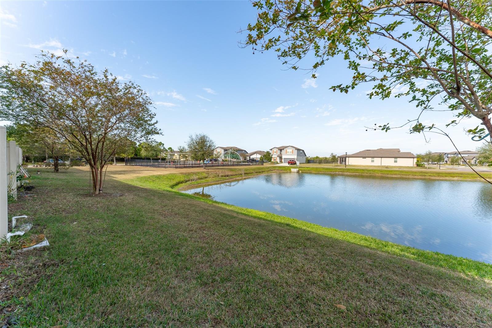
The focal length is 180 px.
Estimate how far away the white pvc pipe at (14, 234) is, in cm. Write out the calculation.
Opposite edges: (6, 240), (24, 231)
Actual size ≈ 30.9 cm
Size in the image = sqrt((24 - 6)^2 + (240 - 231)^2) = 20 px
Depth = focal length * actual size / size in the image = 180 * 30.9 / 20 = 278.1 cm
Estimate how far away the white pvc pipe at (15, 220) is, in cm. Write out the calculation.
Opposite edges: (12, 228), (27, 215)
Actual size ≈ 36.4 cm
Size in the image = sqrt((27 - 12)^2 + (228 - 215)^2) = 20 px
Depth = focal length * actual size / size in the image = 180 * 36.4 / 20 = 327.6 cm
